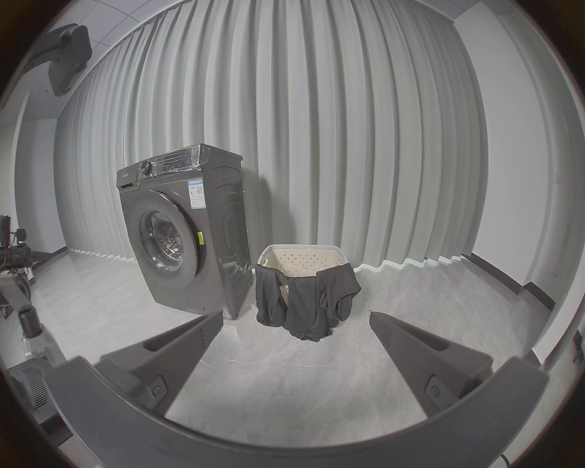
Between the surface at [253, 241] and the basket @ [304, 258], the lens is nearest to the basket @ [304, 258].
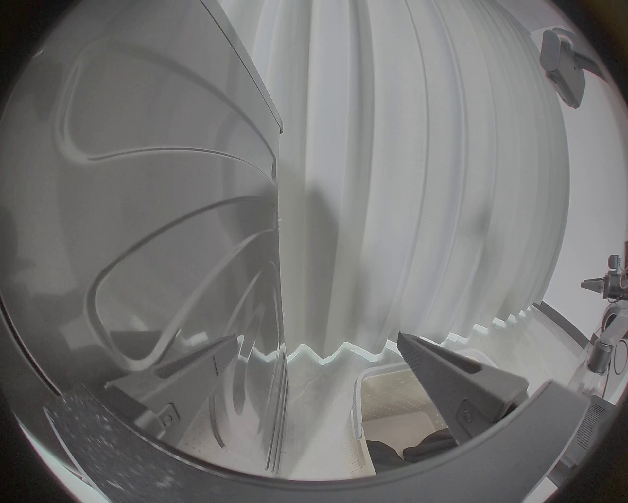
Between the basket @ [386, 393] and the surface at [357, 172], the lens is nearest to the basket @ [386, 393].
